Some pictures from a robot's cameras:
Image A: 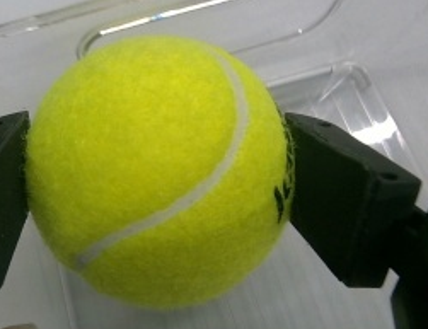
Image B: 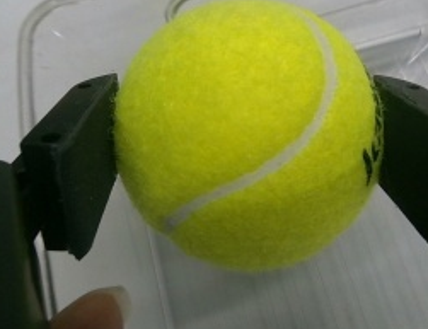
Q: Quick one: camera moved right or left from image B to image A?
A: right
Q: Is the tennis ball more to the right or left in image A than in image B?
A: left
